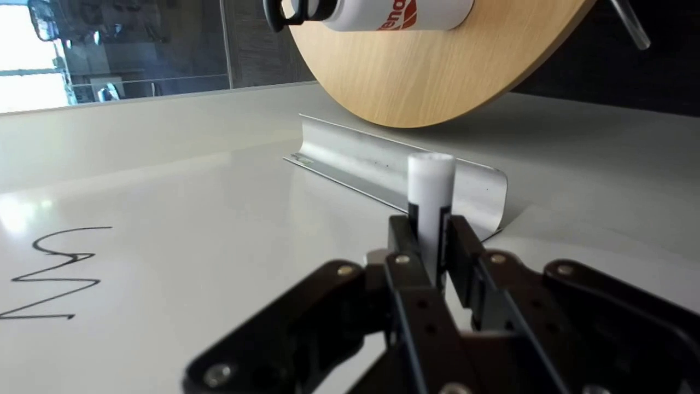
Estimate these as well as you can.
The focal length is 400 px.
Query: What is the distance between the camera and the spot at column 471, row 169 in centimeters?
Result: Around 35.8 cm.
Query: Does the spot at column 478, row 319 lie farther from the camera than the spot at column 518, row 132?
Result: No.
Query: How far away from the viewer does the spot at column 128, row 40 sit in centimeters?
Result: Around 107.3 cm.
